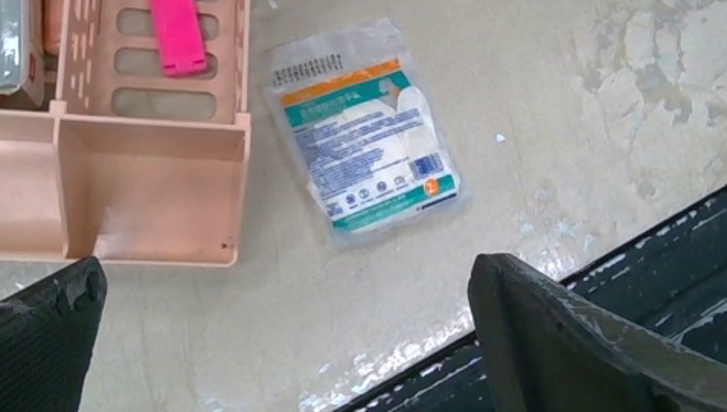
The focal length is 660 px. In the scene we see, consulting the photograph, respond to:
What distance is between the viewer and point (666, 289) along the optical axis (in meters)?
0.434

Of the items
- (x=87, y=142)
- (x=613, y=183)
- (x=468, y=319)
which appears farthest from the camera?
(x=613, y=183)

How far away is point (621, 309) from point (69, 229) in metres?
0.329

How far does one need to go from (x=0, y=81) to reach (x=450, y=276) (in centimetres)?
26.6

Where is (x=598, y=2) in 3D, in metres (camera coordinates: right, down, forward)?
(0.161, -0.140, 0.446)

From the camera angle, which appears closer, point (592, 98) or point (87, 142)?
point (87, 142)

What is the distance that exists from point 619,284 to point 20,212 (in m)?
0.354

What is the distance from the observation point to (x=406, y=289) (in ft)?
1.297

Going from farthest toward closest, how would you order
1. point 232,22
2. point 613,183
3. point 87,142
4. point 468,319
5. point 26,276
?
1. point 613,183
2. point 468,319
3. point 232,22
4. point 26,276
5. point 87,142

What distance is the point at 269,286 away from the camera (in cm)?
37.6

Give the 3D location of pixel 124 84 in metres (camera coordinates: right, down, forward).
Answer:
(-0.135, -0.068, 0.359)

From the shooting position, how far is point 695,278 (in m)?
0.439

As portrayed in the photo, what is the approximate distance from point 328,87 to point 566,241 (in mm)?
179

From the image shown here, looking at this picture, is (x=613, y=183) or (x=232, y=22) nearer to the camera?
(x=232, y=22)

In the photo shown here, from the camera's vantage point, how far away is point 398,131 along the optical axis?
0.391 m

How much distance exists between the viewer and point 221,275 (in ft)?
1.214

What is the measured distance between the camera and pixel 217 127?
0.288 meters

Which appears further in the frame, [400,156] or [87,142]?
[400,156]

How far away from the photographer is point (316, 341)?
0.380 metres

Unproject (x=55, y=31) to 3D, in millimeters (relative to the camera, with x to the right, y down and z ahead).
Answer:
(-165, -93, 336)

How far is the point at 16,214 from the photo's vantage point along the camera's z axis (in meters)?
0.321

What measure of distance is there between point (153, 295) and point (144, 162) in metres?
0.073

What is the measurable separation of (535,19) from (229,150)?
0.752 feet
